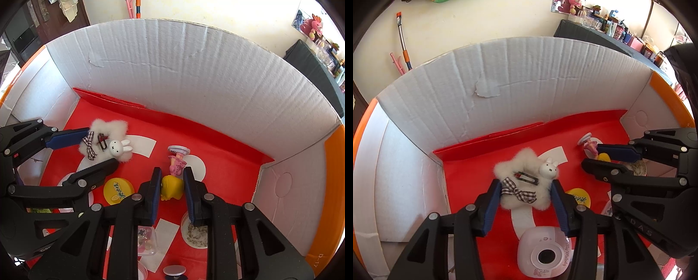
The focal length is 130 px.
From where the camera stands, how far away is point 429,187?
0.095 m

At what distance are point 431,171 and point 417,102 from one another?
0.073 meters

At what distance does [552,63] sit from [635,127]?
0.168 m

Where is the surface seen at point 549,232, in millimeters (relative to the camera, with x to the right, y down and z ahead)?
(19, 67, 91)

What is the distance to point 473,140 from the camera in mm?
119

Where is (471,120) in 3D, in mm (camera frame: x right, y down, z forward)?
(-45, -24, 101)

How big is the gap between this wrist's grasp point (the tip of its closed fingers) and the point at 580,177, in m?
0.061

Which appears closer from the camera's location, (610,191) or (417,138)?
(417,138)

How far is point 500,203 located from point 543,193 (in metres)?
0.041

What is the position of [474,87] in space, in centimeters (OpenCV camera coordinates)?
(-3.5, -4.2, 7.8)

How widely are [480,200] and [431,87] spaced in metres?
0.085

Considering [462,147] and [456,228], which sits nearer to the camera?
[456,228]

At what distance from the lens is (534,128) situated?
13.2cm

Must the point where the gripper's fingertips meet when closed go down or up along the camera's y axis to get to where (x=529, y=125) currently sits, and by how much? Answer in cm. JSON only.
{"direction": "up", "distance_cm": 5.9}

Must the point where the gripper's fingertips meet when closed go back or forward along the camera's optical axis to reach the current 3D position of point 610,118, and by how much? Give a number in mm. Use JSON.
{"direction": "forward", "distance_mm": 32}

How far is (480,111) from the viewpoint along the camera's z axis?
0.318ft

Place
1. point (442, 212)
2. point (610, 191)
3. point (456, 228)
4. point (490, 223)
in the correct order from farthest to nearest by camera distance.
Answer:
point (610, 191) > point (442, 212) > point (490, 223) > point (456, 228)

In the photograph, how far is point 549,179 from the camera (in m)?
0.118

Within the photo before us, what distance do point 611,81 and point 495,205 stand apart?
16.1 cm

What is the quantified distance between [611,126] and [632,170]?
82 millimetres

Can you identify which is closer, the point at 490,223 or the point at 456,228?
the point at 456,228

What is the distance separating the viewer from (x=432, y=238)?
4.5 cm

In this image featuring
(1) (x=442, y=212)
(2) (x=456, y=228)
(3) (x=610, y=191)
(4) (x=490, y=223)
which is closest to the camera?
(2) (x=456, y=228)

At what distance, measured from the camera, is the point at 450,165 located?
5.09 inches

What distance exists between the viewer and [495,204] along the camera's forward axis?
0.094 meters

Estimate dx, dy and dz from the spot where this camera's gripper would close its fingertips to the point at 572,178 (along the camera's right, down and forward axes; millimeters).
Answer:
(51, -3, 4)

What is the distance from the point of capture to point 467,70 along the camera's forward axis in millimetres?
66
